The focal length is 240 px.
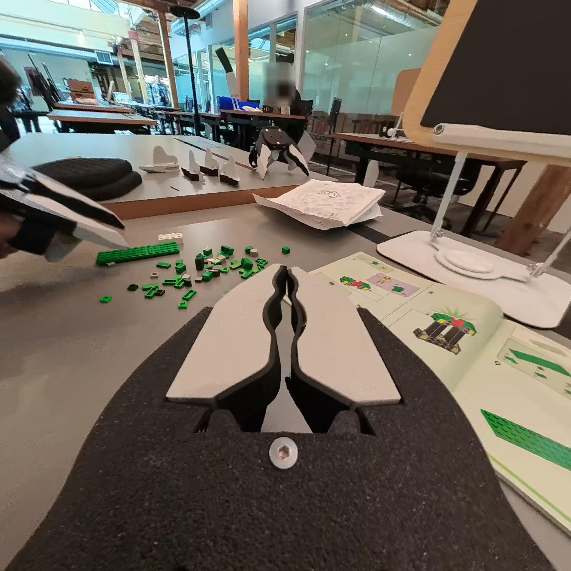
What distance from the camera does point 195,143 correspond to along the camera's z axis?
3.768 feet

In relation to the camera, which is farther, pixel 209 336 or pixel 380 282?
pixel 380 282

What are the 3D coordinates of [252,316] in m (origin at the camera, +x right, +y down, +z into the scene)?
(-0.012, 0.012, 0.090)

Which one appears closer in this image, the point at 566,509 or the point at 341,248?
the point at 566,509

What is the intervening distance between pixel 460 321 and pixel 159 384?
10.39 inches

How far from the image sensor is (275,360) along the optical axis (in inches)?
2.91

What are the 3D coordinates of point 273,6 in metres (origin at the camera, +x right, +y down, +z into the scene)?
(-0.236, -5.514, 4.806)

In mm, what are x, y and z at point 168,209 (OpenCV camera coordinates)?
(-220, -143, 456)

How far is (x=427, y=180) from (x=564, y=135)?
159.3 cm

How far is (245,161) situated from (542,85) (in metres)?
0.742

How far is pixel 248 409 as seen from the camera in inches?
2.77

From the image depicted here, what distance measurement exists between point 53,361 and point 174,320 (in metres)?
0.090

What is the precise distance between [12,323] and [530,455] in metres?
0.414

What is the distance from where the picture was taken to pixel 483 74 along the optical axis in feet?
0.935

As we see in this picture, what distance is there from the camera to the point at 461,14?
30.1cm

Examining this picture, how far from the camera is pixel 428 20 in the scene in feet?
10.645

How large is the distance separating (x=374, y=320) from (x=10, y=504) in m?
0.201

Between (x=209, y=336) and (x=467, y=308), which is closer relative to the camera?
(x=209, y=336)

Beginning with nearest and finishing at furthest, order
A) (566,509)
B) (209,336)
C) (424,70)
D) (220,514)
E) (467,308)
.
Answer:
(220,514)
(209,336)
(566,509)
(467,308)
(424,70)

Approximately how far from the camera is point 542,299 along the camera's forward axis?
0.979ft

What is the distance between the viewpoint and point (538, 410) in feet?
0.586

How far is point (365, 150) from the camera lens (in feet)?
6.073

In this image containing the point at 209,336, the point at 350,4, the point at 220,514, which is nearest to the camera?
the point at 220,514
